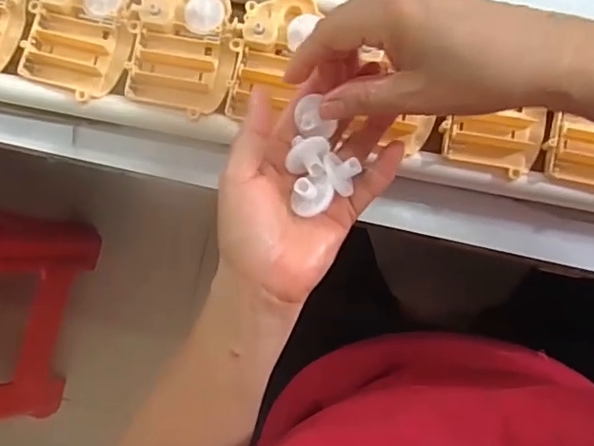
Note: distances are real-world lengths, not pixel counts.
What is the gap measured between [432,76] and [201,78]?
18.0 cm

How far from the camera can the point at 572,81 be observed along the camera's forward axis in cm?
26.9

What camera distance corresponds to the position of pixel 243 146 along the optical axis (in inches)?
12.51

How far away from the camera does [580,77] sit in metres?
0.268

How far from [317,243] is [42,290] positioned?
2.910ft

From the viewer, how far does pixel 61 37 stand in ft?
1.290

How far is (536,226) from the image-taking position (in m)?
0.413

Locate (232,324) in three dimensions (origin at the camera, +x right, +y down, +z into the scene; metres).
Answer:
(-0.038, 0.060, 0.328)

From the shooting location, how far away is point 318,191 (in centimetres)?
33.0

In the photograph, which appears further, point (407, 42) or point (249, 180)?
point (249, 180)

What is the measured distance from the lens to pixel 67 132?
1.358 ft

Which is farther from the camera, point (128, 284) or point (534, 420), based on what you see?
point (128, 284)

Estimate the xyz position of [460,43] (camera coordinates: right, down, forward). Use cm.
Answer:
(7.3, -8.1, 26.2)

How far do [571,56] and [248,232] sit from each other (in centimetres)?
17.8

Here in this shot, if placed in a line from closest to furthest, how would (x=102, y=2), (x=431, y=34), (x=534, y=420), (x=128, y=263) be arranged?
(x=431, y=34), (x=534, y=420), (x=102, y=2), (x=128, y=263)

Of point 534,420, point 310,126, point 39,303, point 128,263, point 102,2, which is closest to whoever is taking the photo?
point 534,420

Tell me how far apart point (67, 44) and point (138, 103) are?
6.6 cm

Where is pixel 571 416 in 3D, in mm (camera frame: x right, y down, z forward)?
(139, 99, 293)

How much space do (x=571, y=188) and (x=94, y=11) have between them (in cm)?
34.8

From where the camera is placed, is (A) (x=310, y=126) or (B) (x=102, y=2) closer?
(A) (x=310, y=126)

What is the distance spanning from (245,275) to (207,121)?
130 mm

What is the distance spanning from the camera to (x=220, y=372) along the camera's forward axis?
34.0 centimetres

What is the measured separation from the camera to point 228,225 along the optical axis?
316 millimetres
